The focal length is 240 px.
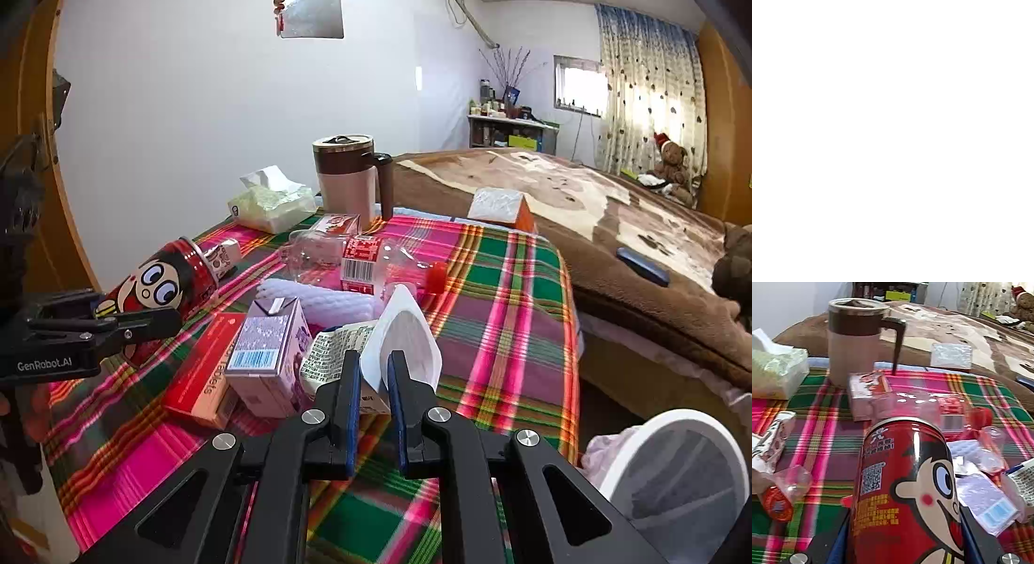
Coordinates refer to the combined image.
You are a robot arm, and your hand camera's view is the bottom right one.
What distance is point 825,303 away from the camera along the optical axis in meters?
1.895

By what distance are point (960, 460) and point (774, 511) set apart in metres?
0.159

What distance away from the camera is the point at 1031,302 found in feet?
6.592

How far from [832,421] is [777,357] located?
0.459ft

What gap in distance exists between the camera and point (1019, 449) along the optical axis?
293mm

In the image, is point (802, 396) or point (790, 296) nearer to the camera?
point (802, 396)

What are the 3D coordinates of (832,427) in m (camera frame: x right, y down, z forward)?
(-0.073, 0.004, 0.289)

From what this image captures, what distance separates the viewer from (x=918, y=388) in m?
0.399

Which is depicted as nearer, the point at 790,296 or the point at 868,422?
the point at 868,422

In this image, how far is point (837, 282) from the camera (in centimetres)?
193.3

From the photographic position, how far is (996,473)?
253mm

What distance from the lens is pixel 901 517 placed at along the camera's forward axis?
81mm

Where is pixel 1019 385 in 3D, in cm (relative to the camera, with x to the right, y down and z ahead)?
(36.0, -11.6, 62.7)

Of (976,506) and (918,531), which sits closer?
(918,531)

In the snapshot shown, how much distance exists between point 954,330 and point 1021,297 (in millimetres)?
1645

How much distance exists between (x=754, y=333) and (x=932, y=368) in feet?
1.130

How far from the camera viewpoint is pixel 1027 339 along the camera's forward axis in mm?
1484

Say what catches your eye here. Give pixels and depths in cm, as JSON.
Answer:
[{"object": "red cartoon can", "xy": [907, 506], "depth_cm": 8.4}]
